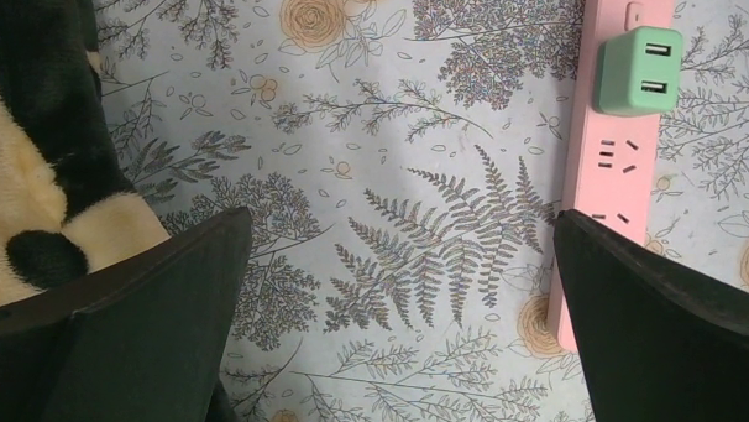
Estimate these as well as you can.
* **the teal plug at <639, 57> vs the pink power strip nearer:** the teal plug
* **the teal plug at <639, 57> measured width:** 4.1 cm
